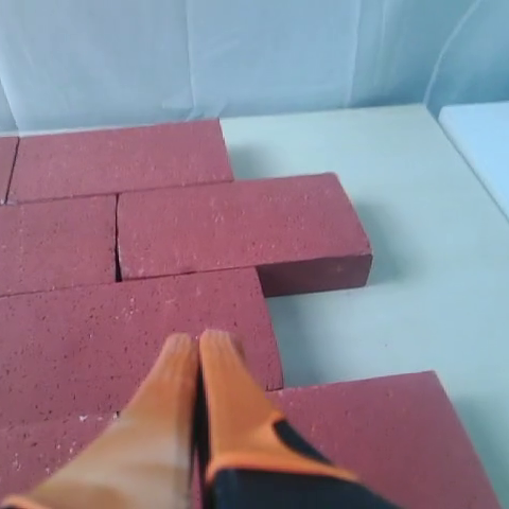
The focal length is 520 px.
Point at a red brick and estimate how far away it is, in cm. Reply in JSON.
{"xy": [68, 164], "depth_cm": 57.7}
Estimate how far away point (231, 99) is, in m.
0.71
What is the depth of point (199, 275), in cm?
46.6
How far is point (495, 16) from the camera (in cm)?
66.1
